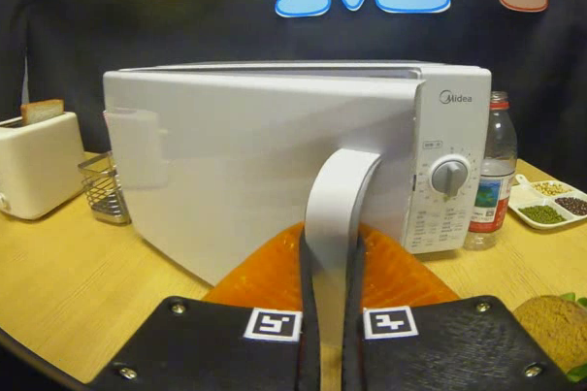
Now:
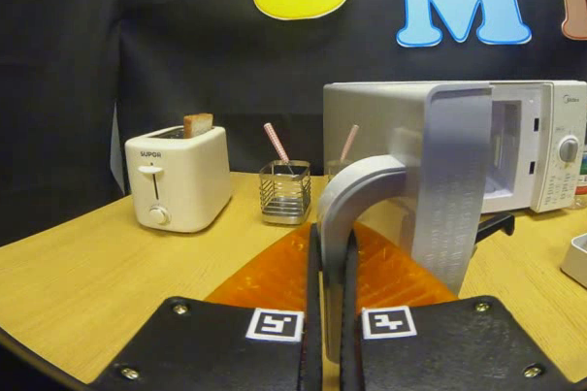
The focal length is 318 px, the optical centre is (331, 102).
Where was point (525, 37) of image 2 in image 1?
[442, 4]
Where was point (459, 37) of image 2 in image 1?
[352, 4]
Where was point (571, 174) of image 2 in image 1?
[458, 208]
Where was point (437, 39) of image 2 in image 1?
[324, 7]
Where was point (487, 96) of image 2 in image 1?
moved
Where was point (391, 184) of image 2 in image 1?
moved
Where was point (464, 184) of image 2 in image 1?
moved
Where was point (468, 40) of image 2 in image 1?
[363, 7]
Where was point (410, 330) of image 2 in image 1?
on the gripper
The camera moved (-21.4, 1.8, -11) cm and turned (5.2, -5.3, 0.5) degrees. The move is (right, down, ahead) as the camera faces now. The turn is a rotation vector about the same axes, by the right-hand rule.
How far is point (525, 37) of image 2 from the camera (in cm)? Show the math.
Same point in image 1: (442, 4)
Lens distortion: too large to triangulate
Depth by eye ≈ 67.3 cm
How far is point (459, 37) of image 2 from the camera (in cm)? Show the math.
Same point in image 1: (352, 4)
Lens distortion: too large to triangulate
Depth by eye ≈ 70.2 cm
